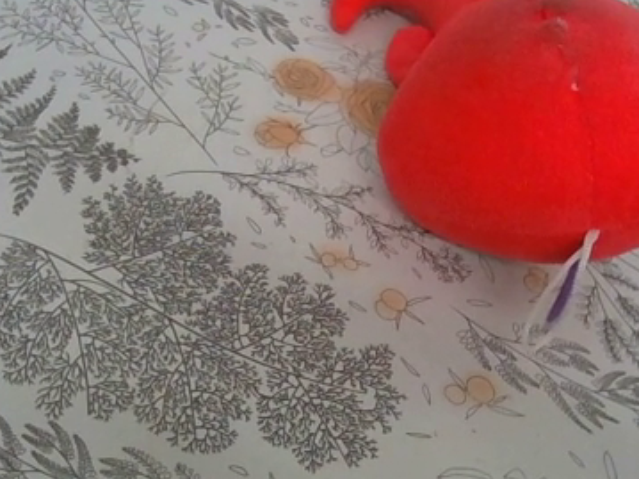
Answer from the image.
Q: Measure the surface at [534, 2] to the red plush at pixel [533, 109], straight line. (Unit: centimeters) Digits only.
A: 4.6
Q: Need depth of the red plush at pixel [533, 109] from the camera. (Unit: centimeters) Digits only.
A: 23.6
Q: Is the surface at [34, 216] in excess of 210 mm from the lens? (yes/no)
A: yes
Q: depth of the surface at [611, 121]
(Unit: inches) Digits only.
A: 9.1
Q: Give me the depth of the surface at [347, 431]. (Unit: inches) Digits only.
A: 9.7
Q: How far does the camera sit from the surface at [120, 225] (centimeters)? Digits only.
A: 27.1
